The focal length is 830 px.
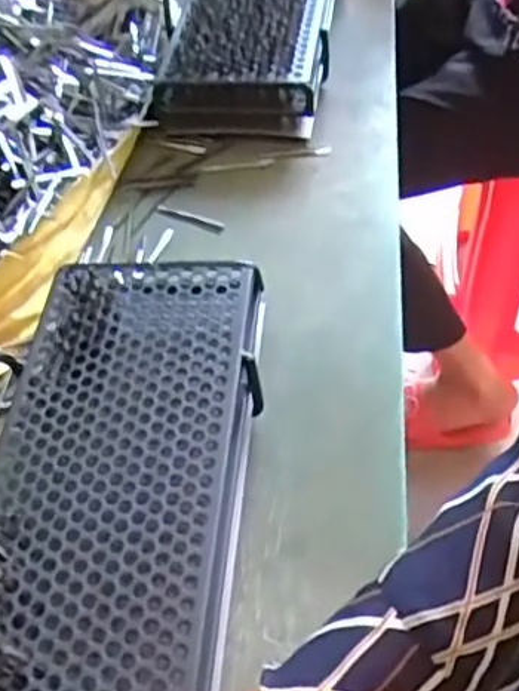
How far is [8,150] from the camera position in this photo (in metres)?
0.683

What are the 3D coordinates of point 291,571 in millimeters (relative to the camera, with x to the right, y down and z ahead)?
(20, 139, 524)

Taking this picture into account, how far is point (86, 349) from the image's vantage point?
1.830 ft

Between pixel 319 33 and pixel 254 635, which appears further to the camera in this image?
pixel 319 33

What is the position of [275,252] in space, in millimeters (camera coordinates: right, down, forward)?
(13, -78, 697)

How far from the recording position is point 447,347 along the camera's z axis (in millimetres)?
1175

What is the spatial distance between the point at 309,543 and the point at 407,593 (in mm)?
178

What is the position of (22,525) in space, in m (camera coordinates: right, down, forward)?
(-0.133, 0.101, 0.479)

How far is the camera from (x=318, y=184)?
757 millimetres

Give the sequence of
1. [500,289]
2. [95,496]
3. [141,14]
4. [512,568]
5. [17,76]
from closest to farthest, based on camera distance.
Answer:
[512,568] → [95,496] → [17,76] → [141,14] → [500,289]

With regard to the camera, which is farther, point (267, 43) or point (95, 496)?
point (267, 43)

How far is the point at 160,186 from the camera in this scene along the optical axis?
770 mm

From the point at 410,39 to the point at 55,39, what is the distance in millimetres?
491

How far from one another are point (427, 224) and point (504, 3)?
1.953ft

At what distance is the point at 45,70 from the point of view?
0.765 m

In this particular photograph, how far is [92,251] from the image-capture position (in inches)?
28.58

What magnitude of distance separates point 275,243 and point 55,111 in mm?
223

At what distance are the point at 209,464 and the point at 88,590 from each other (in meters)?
0.095

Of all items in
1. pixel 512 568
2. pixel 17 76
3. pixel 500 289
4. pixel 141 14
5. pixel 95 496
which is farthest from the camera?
pixel 500 289

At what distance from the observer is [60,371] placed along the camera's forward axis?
0.550 m

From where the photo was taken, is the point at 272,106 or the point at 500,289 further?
the point at 500,289

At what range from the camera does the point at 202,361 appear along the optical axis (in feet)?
1.791

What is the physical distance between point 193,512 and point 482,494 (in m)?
0.170
